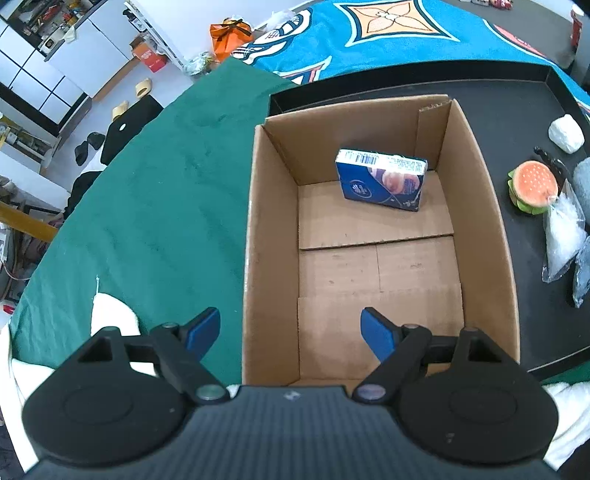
Do you see an orange bag anywhere? (Y/N) Y
What is the distance between the camera and point (197, 245) in cm? Digits only. 31.8
Say the depth of the pale floor. Measure in cm. Digits only. 166.0
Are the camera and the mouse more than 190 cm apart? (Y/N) No mouse in this image
Give the pixel coordinates of a cardboard box. (375, 236)
